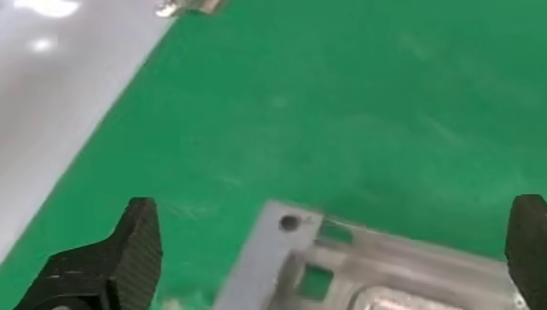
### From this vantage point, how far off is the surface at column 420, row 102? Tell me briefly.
289 mm.

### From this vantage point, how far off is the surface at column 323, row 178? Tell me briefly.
270 mm.

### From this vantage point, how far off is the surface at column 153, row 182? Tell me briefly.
287 mm.

